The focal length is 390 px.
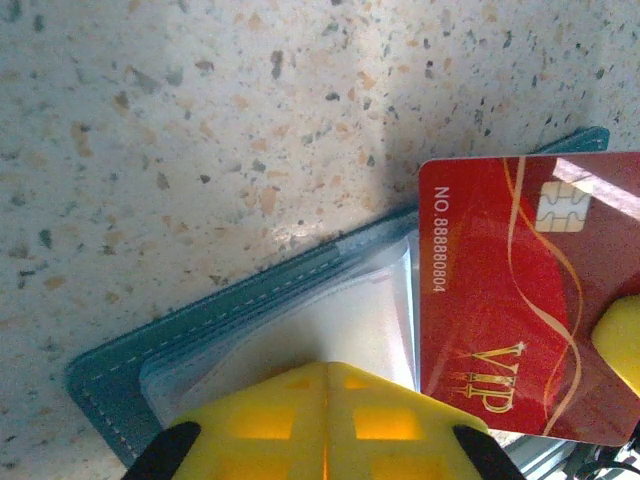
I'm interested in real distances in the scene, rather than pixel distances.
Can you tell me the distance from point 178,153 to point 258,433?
5.2 centimetres

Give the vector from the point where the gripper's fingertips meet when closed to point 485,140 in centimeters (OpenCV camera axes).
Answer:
(4.2, -6.0, 0.8)

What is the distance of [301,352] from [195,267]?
0.111ft

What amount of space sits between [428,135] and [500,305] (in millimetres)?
42

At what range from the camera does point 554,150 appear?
0.116 m

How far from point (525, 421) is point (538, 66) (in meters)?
0.095

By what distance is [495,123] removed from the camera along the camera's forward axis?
0.100 meters

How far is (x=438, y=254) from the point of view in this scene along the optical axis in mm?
85

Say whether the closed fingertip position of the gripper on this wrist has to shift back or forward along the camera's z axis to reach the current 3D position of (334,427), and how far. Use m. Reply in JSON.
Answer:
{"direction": "back", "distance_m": 0.031}

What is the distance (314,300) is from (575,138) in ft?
0.318

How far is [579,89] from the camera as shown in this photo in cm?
11.2

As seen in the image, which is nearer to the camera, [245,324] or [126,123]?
[126,123]

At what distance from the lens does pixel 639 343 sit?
7.8 cm

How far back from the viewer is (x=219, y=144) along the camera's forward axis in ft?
0.219

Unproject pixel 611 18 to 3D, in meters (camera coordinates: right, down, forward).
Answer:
(0.080, -0.061, 0.106)

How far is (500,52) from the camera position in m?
0.091

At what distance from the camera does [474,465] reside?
0.053 metres

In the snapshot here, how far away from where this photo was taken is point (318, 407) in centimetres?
6.8

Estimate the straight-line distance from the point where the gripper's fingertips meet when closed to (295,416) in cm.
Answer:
2.7

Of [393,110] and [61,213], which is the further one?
[393,110]

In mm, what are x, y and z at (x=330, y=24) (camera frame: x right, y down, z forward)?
(2, -38, 68)

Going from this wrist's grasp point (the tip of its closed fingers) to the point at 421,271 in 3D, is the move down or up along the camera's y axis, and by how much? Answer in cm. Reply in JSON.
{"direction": "up", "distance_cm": 2.7}

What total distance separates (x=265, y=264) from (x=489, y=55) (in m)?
0.070

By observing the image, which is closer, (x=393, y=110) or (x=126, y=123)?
(x=126, y=123)

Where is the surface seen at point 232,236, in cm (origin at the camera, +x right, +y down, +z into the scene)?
(-1.7, -0.1, 7.5)
